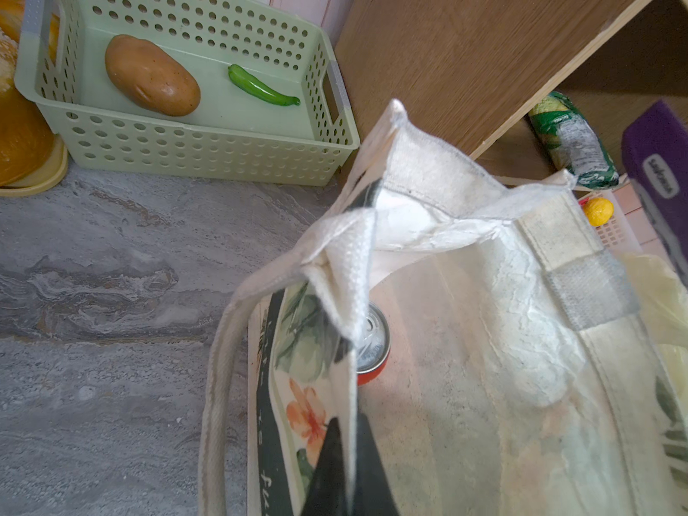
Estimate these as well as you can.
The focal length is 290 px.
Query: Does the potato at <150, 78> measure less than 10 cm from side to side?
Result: Yep.
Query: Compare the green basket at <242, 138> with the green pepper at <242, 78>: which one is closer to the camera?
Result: The green basket.
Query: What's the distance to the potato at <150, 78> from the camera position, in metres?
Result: Roughly 0.300 m.
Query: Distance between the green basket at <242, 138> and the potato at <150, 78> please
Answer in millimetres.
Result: Roughly 119 mm.
